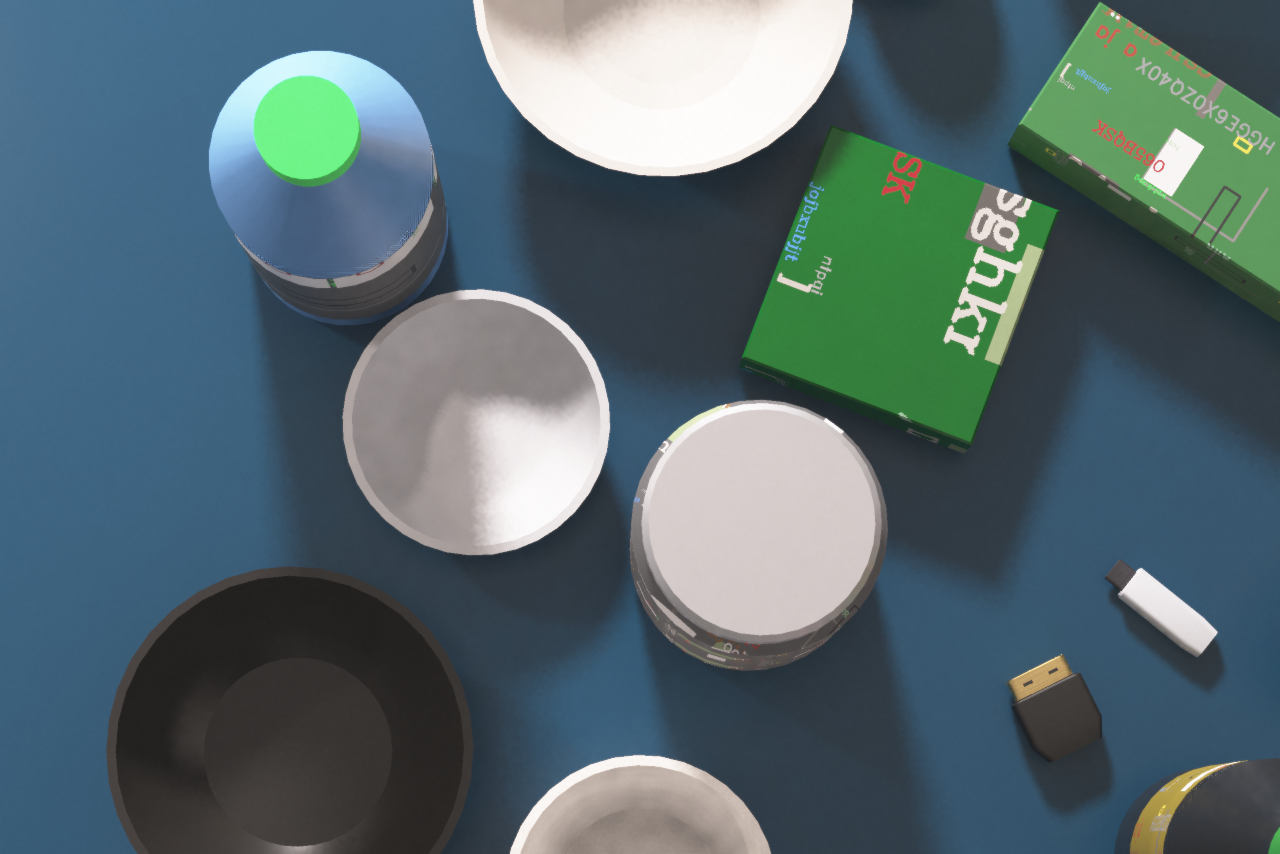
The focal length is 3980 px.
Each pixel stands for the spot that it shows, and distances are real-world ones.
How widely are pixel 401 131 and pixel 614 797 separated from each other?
23.1cm

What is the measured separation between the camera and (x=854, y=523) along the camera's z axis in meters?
1.177

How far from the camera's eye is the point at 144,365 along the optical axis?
130.7cm

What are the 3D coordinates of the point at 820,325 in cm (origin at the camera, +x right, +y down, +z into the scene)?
(5.8, -3.3, 128.1)

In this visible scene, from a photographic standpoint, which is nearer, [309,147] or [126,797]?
[309,147]

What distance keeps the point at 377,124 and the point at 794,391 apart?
0.207 metres

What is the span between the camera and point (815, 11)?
1298 millimetres

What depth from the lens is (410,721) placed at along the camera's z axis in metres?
1.285

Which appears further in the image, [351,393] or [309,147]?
[351,393]

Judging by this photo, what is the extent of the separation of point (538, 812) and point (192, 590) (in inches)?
6.20

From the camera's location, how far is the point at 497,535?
1285mm

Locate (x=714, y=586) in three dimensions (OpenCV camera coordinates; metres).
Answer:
(0.022, 0.047, 1.175)

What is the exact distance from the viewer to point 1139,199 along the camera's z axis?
1.276 m

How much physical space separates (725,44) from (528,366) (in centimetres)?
12.6

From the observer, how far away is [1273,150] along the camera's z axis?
1278 mm

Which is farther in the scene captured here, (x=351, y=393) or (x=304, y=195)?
(x=351, y=393)

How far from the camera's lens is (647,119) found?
51.52 inches

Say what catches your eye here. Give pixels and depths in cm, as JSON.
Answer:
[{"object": "bowl", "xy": [290, 724], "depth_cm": 129.1}, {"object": "jar", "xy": [756, 534], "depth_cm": 117.6}]
